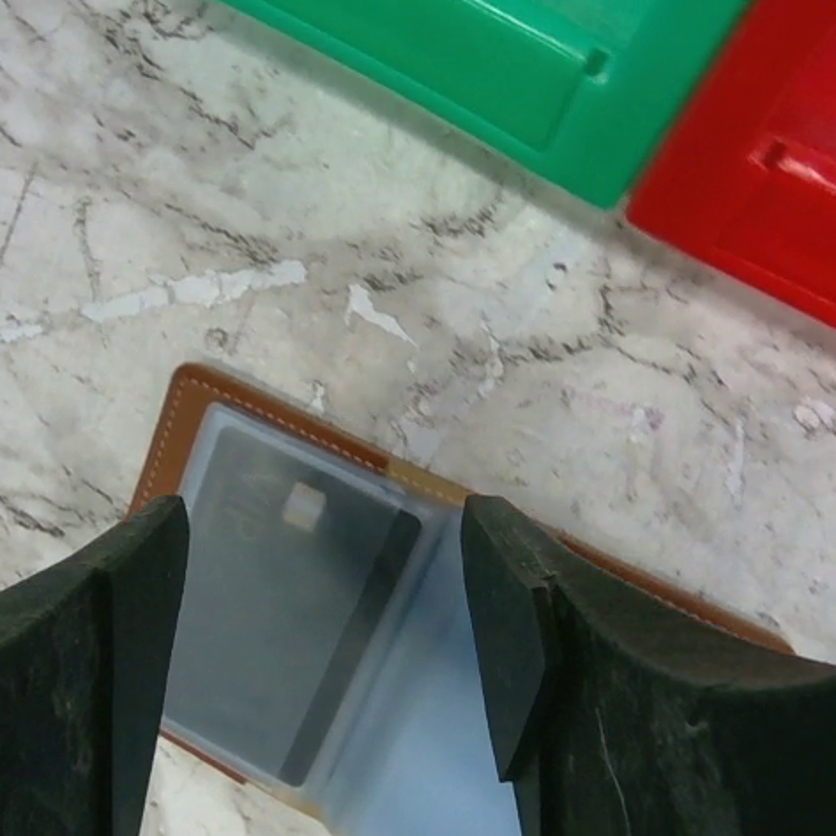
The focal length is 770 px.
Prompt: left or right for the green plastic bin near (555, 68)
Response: Right.

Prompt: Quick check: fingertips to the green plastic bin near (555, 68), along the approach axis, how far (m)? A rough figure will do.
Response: 0.04 meters.

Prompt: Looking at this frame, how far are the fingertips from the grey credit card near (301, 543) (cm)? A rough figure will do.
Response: 4 centimeters.

